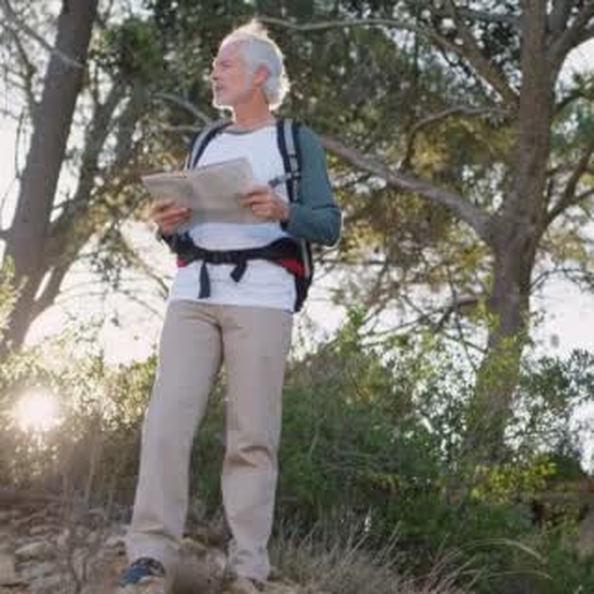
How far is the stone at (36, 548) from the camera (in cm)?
584.8
